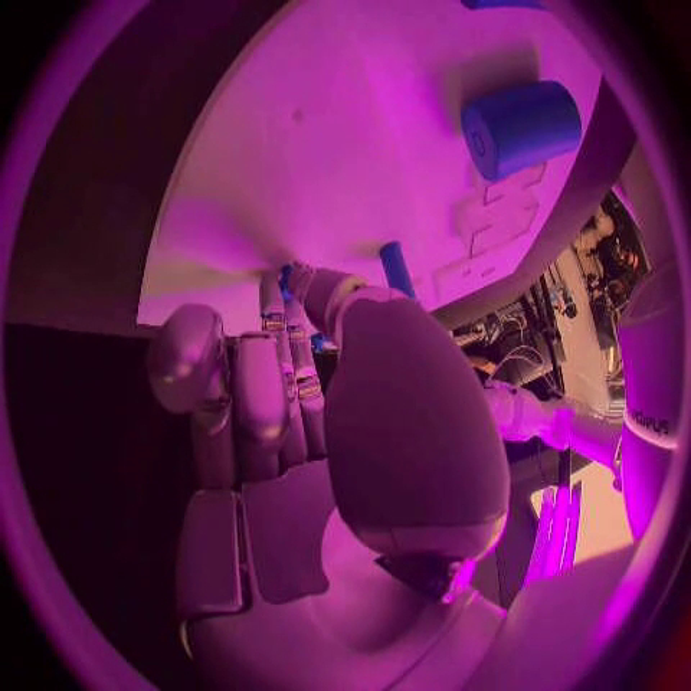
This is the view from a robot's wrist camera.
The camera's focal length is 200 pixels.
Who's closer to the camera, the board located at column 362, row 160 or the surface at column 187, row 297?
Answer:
The nearer one is the board located at column 362, row 160.
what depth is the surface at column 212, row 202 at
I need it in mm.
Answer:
The camera is 70 mm from the surface at column 212, row 202.
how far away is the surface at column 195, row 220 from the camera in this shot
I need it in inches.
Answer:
2.9 in, roughly.
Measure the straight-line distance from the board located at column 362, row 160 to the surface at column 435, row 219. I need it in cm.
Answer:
Close to 7.8 cm.
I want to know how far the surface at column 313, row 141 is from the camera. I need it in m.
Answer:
It's roughly 0.065 m from the lens.
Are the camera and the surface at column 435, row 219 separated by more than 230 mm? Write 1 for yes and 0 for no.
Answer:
0
